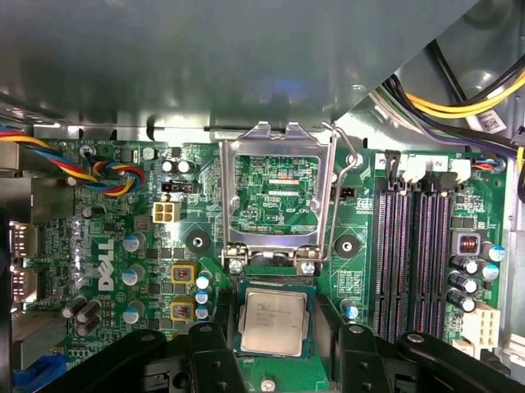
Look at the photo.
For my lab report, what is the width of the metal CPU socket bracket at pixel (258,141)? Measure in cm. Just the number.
4.9
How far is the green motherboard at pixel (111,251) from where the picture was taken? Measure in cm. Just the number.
16.4
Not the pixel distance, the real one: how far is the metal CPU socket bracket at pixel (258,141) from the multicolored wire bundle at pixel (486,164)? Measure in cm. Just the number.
10.9
